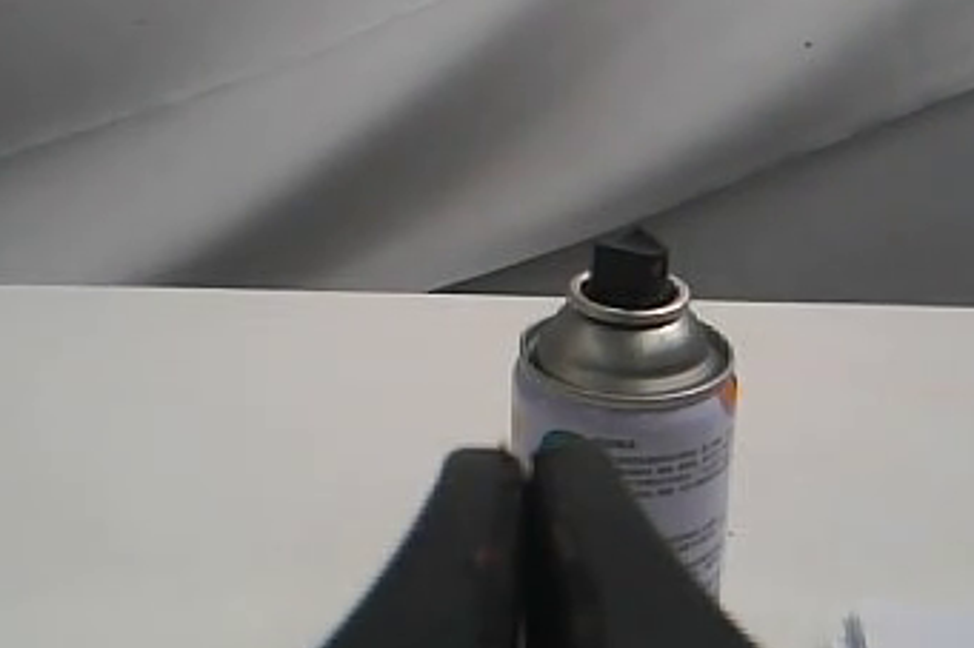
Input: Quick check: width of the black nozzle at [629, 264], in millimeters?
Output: ~20 mm
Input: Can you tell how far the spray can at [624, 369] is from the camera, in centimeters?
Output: ~35 cm
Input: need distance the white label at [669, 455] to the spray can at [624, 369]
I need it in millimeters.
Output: ~24 mm
